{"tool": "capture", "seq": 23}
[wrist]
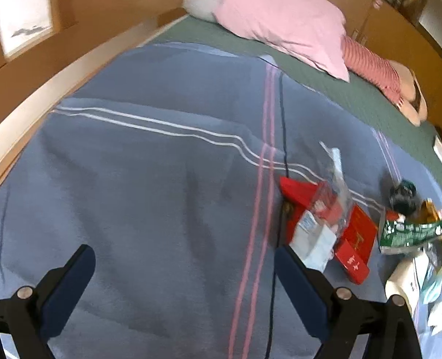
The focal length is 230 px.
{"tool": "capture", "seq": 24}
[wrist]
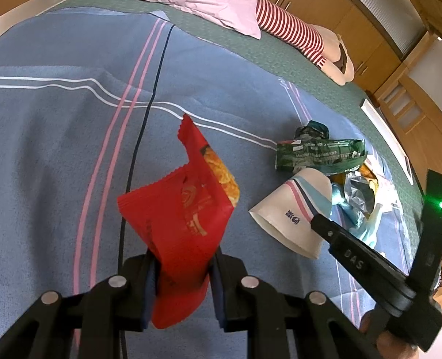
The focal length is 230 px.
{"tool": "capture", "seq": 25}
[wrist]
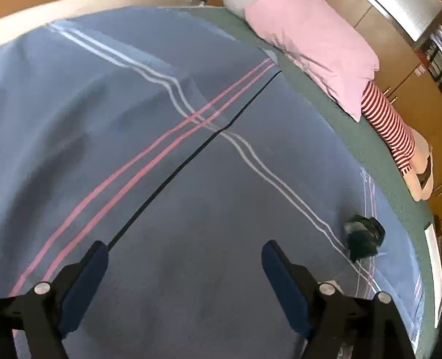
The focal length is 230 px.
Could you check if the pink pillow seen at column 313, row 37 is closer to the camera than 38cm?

no

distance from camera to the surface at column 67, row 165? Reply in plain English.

Estimated at 14.4cm.

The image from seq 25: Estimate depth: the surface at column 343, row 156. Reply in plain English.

41.4cm from the camera.

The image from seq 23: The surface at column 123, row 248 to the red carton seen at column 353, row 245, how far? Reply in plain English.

I get 25.7cm.

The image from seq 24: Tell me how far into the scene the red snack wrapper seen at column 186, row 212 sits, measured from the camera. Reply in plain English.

I'd say 9.1cm.

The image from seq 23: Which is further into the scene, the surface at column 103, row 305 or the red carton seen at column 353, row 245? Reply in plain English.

The more distant is the red carton seen at column 353, row 245.

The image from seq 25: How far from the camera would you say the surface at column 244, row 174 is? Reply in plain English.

Close to 23.6cm.

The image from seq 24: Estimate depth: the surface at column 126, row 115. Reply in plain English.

It's 22.6cm away.

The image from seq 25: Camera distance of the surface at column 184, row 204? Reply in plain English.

The camera is 18.4cm from the surface at column 184, row 204.

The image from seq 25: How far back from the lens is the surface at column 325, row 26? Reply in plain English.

57.9cm, roughly.

